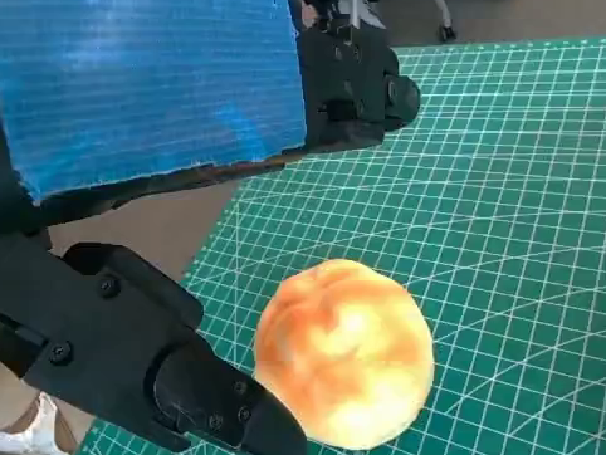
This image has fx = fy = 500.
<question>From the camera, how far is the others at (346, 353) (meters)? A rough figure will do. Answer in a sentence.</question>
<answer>From where the picture was taken, the others at (346, 353) is about 0.18 m away.</answer>
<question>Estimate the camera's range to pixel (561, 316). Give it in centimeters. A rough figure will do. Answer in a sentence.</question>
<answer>In camera coordinates, pixel (561, 316) has a depth of 20 cm.</answer>
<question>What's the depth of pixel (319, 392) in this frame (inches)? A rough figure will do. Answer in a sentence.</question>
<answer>From the lens, pixel (319, 392) is about 7 in away.</answer>
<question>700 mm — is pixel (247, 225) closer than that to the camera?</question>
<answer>Yes.</answer>
